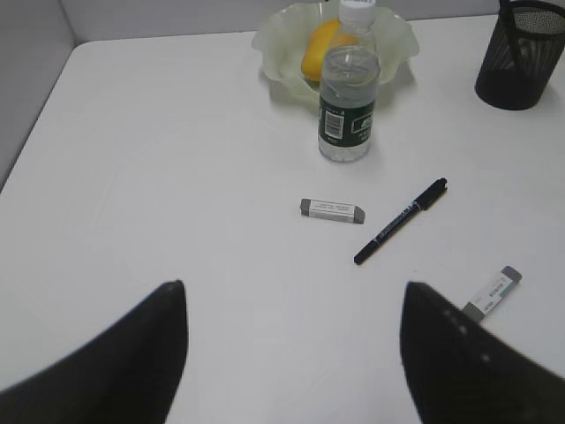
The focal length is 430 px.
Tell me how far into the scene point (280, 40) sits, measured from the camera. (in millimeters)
Depth: 606 mm.
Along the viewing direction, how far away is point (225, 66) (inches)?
I'd estimate 24.8 in.
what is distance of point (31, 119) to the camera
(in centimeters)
Estimated at 55.4 cm.
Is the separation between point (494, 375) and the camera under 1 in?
nope
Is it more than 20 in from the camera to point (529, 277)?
nope
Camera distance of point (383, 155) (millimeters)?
It's 497 mm away.
